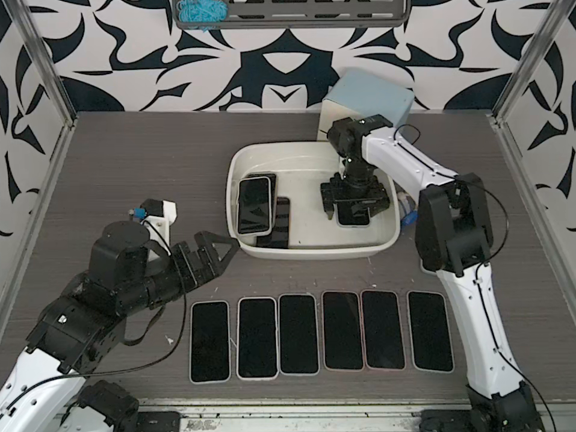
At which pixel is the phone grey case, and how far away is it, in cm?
(298, 352), 82.4 cm
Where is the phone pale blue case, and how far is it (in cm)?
(210, 322), 86.8 cm
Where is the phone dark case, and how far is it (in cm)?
(343, 349), 83.5 cm
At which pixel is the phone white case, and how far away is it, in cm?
(257, 316), 87.7 cm
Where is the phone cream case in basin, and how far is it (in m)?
(254, 194), 1.061 m
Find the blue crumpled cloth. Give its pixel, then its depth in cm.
(203, 9), 92.3 cm
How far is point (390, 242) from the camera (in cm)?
89.6
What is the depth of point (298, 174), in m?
1.10
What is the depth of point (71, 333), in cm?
49.9
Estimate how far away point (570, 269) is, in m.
1.00
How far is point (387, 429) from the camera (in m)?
0.77
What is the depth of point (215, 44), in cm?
110.5
